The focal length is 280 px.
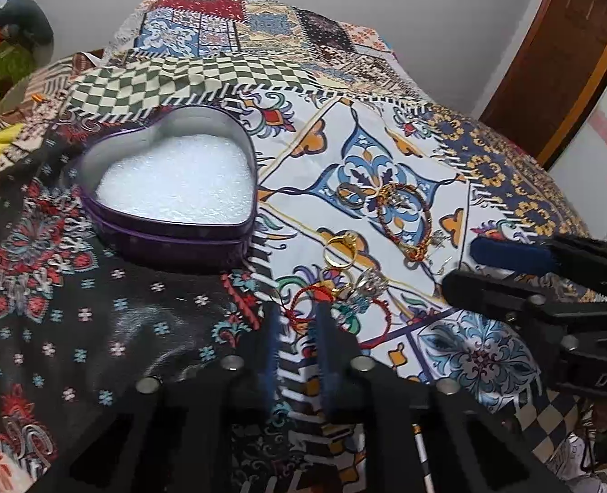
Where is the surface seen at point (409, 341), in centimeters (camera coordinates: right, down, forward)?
(5.4, 4.9, 13.1)

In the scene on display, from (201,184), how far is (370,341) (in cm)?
11.6

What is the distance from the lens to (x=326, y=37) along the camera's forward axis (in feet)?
1.82

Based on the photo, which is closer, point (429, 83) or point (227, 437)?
point (227, 437)

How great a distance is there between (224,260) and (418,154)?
0.20m

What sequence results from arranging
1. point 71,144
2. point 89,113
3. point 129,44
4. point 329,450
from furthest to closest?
point 129,44 > point 89,113 > point 71,144 > point 329,450

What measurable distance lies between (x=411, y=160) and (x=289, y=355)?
0.629 ft

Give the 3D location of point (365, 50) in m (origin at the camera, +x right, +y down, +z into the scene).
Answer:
(0.168, -0.521, 0.596)

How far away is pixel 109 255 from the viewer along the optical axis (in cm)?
11.7

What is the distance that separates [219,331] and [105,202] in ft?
0.28

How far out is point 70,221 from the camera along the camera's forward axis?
0.376ft

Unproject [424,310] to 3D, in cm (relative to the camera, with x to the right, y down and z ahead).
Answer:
(6.8, 3.6, 14.3)

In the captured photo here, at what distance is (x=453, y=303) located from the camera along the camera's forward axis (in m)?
0.12

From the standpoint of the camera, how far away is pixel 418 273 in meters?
0.16

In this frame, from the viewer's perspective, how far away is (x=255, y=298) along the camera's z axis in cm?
13.0

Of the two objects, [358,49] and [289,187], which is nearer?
[289,187]

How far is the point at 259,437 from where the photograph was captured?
8.8 cm

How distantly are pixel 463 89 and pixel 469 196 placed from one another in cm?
214.6

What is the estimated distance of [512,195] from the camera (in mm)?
199

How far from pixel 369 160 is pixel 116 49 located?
1.721ft

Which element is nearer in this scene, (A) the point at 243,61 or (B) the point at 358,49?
(A) the point at 243,61

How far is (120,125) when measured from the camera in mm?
172

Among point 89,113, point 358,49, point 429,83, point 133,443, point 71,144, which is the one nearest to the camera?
point 133,443
